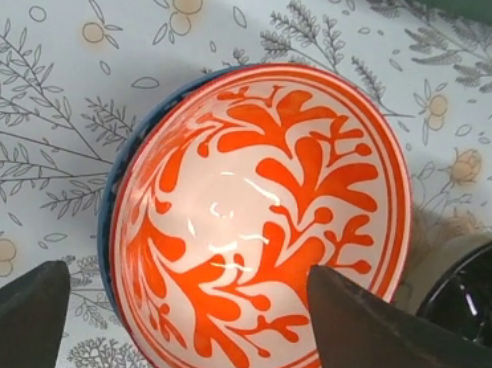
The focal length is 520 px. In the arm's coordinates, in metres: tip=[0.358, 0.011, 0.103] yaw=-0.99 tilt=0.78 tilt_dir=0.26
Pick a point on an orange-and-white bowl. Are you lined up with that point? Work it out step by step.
Orange-and-white bowl: pixel (271, 178)
Spot straight below the gripper: (150, 242)
Offset right in the picture ≈ 0.053 m
Offset up in the picture ≈ 0.023 m
Picture right, in the arm's axes = (cos(yaw), sin(yaw)) = (cos(-0.99), sin(-0.99)) = (0.549, -0.836)
Picture up, in the arm's axes = (-sin(yaw), cos(yaw)) = (0.836, 0.549)
Move = offset right × picture right + offset up × picture up = 0.053 × (0.549, -0.836) + 0.023 × (0.836, 0.549) = (0.048, -0.032) m
Target = tip + move = (0.358, 0.011) + (0.048, -0.032) = (0.406, -0.021) m
Length of the move = √(0.048² + (-0.032)²) = 0.058 m
Lined up (within 0.02 m)? 0.058 ≥ 0.02, so no
